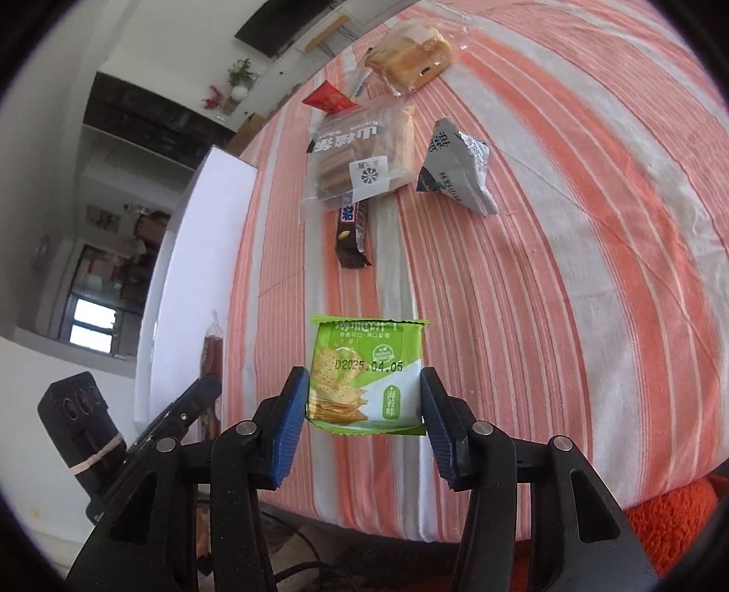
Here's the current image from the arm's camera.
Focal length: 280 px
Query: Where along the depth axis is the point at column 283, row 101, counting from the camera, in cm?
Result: 214.7 cm
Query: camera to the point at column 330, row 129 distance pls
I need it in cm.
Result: 21.4 cm
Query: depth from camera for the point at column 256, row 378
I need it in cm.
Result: 25.5 cm
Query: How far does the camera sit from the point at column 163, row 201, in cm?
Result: 338.9 cm
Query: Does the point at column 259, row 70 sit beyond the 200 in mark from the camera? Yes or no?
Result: no
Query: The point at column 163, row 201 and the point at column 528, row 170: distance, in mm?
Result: 4778 mm
